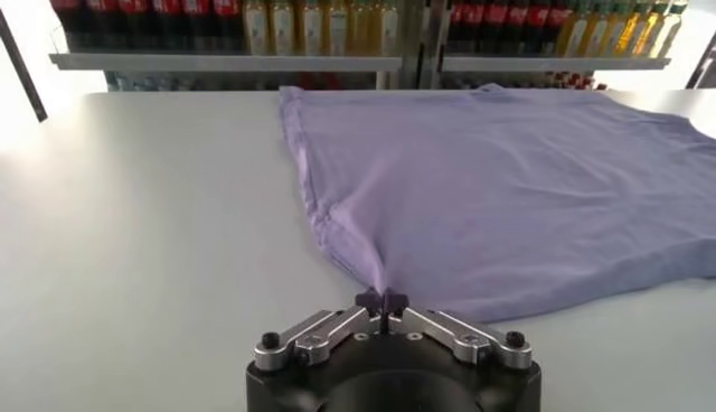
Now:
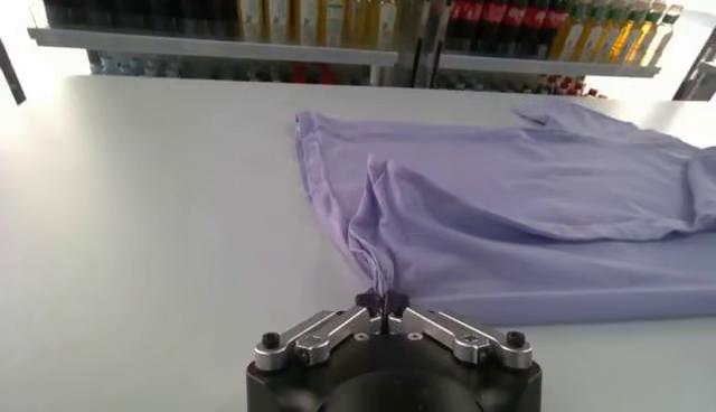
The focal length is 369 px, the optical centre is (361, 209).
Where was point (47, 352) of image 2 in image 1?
[67, 335]
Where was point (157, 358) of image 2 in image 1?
[165, 339]
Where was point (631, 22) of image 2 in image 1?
[637, 15]
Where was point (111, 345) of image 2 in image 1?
[124, 328]
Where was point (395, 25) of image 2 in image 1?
[397, 31]
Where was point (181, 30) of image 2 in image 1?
[192, 48]
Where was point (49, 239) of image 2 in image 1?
[69, 237]
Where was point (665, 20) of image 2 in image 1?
[672, 11]
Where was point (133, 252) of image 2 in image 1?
[144, 247]
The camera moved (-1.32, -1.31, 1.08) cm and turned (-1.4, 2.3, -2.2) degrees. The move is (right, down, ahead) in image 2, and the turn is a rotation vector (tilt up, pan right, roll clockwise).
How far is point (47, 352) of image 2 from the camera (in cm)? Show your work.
In image 1: (67, 335)
Lens distortion: small
With the camera's turn undone = (67, 335) rotated by (1.4, -2.3, 2.2) degrees = (40, 317)
Parallax in y = 317 - 352 = -35 px
Pixels from centre = 317 - 209 = 108 px
Depth = (focal length * move down - pixels from centre * move ahead) / parallax = (369 * (-1.31) - 108 * 1.08) / (-35) = (-483.39 - 116.64) / (-35) = -600.03 / (-35) = 17.1 cm
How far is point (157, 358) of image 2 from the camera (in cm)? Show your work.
In image 1: (165, 339)
Lens distortion: small
With the camera's turn undone = (165, 339) rotated by (1.4, -2.3, 2.2) degrees = (142, 324)
Parallax in y = 324 - 358 = -34 px
Pixels from centre = 324 - 209 = 115 px
Depth = (focal length * move down - pixels from centre * move ahead) / parallax = (369 * (-1.31) - 115 * 1.08) / (-34) = (-483.39 - 124.2) / (-34) = -607.59 / (-34) = 17.9 cm
